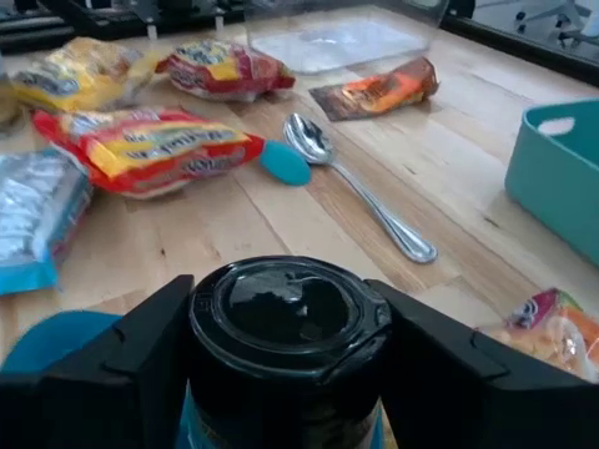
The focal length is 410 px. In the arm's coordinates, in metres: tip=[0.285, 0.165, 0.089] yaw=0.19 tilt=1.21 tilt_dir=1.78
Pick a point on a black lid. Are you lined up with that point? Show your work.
Black lid: at (287, 311)
Where the gripper would land, going straight down: (281, 295)
Offset right in the picture ≈ 0.000 m
Offset up in the picture ≈ -0.017 m
Picture right, in the arm's axes = (cos(yaw), sin(yaw)) = (cos(0.19), sin(0.19)) = (0.982, 0.189)
Picture up, in the arm's axes = (-sin(yaw), cos(yaw)) = (-0.189, 0.982)
Move = offset right × picture right + offset up × picture up = 0.000 × (0.982, 0.189) + (-0.017) × (-0.189, 0.982) = (0.003, -0.017) m
Goal = tip + move = (0.285, 0.165) + (0.003, -0.017) = (0.288, 0.148) m
Distance to move = √(0.003² + (-0.017)²) = 0.017 m
Lined up (within 0.02 m)? 0.017 < 0.02, so yes
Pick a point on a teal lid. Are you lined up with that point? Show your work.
Teal lid: at (287, 162)
Where the gripper would land, going straight down: (281, 295)
Offset right in the picture ≈ 0.022 m
Offset up in the picture ≈ 0.214 m
Picture right, in the arm's axes = (cos(yaw), sin(yaw)) = (cos(0.19), sin(0.19)) = (0.982, 0.189)
Picture up, in the arm's axes = (-sin(yaw), cos(yaw)) = (-0.189, 0.982)
Move = offset right × picture right + offset up × picture up = 0.022 × (0.982, 0.189) + 0.214 × (-0.189, 0.982) = (-0.019, 0.214) m
Goal = tip + move = (0.285, 0.165) + (-0.019, 0.214) = (0.266, 0.379) m
Distance to move = √((-0.019)² + 0.214²) = 0.215 m
Lined up (within 0.02 m)? 0.215 ≥ 0.02, so no
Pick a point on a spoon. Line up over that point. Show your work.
Spoon: at (355, 187)
Where the gripper would land, going straight down: (281, 295)
Offset right in the picture ≈ 0.074 m
Offset up in the picture ≈ 0.192 m
Picture right, in the arm's axes = (cos(yaw), sin(yaw)) = (cos(0.19), sin(0.19)) = (0.982, 0.189)
Picture up, in the arm's axes = (-sin(yaw), cos(yaw)) = (-0.189, 0.982)
Move = offset right × picture right + offset up × picture up = 0.074 × (0.982, 0.189) + 0.192 × (-0.189, 0.982) = (0.036, 0.203) m
Goal = tip + move = (0.285, 0.165) + (0.036, 0.203) = (0.321, 0.368) m
Distance to move = √(0.036² + 0.203²) = 0.206 m
Already lined up (within 0.02 m)? 0.206 ≥ 0.02, so no
